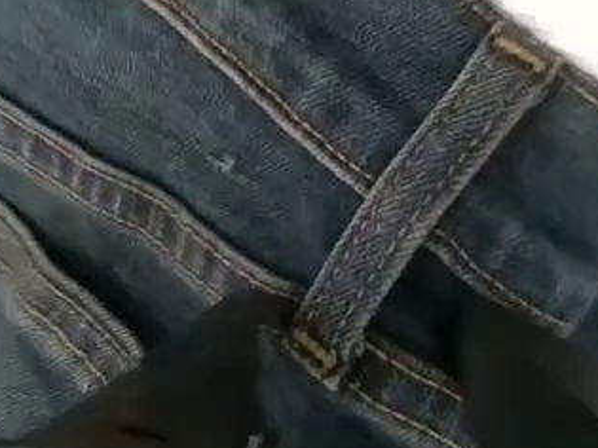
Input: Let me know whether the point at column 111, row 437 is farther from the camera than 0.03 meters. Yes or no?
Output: yes
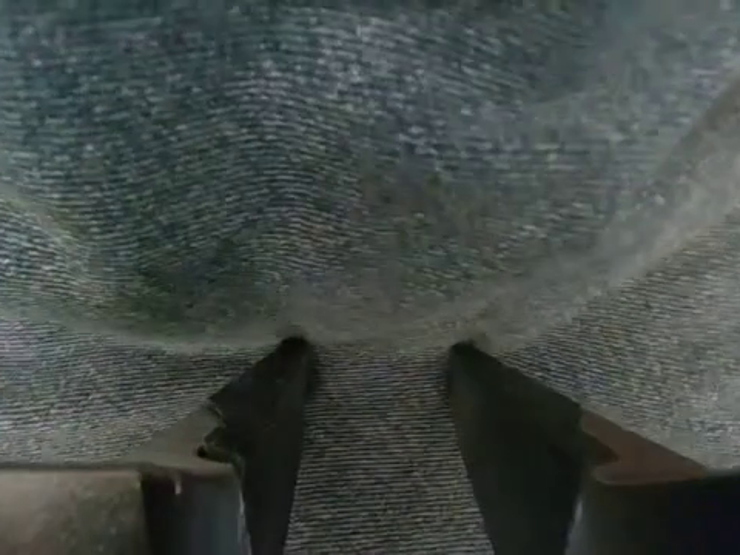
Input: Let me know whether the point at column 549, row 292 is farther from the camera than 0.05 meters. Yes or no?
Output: yes
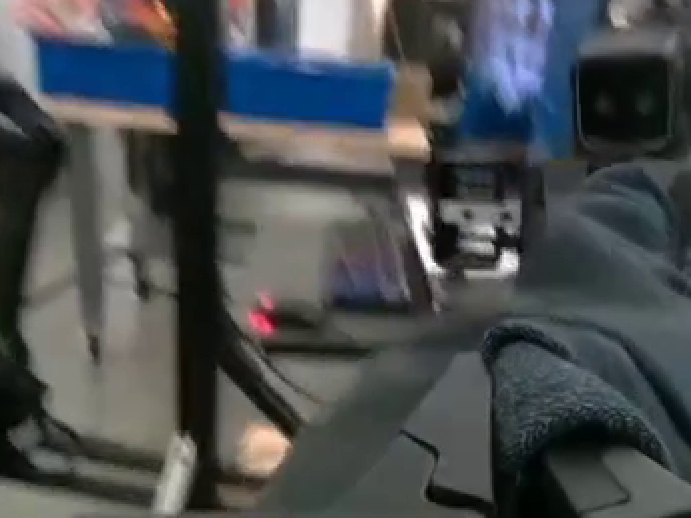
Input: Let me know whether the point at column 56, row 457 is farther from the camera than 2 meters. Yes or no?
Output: no
